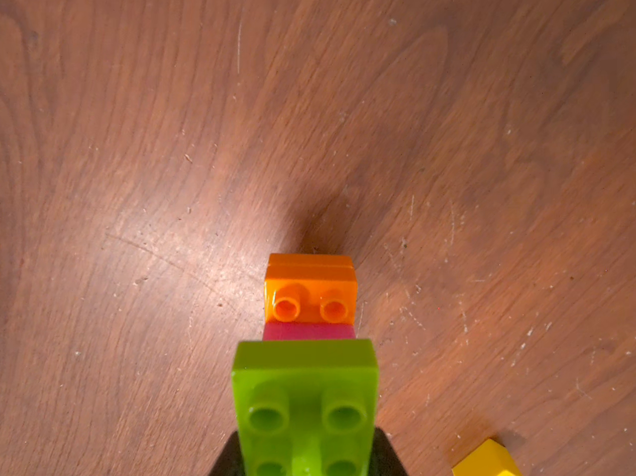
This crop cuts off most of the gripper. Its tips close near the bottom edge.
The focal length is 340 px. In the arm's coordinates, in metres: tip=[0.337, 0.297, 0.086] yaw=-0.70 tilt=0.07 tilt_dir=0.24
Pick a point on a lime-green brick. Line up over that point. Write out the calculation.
Lime-green brick: at (305, 386)
Going straight down, the gripper lands at: (313, 451)
Error right in the image ≈ -0.003 m
Error up in the image ≈ 0.031 m
Image right, in the arm's axes = (cos(yaw), sin(yaw)) = (cos(-0.70), sin(-0.70)) = (0.765, -0.644)
Image up, in the arm's axes = (-sin(yaw), cos(yaw)) = (0.644, 0.765)
Move = error right × image right + error up × image up = -0.003 × (0.765, -0.644) + 0.031 × (0.644, 0.765) = (0.018, 0.026) m
Goal = tip + move = (0.337, 0.297) + (0.018, 0.026) = (0.355, 0.323) m
Distance to move = √(0.018² + 0.026²) = 0.032 m
Lined up already (within 0.02 m)? 0.032 ≥ 0.02, so no
